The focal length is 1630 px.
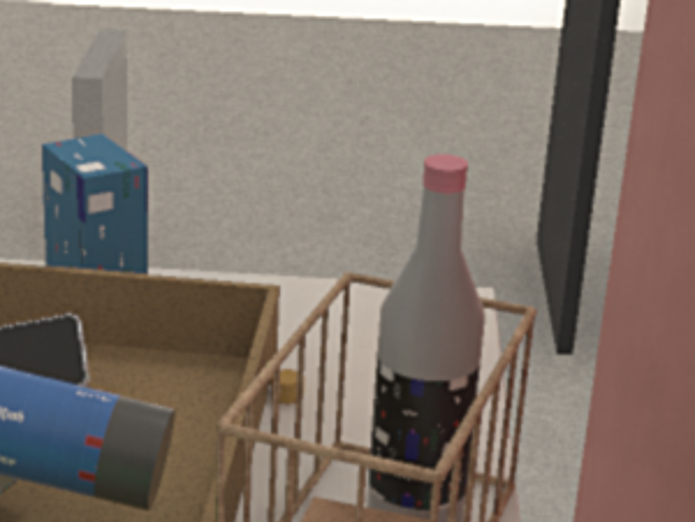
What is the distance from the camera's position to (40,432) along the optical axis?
1.133 m

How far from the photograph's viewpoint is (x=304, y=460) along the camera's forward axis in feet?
4.410

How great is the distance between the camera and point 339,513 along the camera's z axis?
115.9cm

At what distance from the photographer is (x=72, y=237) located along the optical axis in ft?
4.956

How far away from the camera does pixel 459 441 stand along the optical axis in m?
1.067

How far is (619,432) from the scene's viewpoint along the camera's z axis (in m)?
1.534

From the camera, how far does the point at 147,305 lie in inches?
58.33
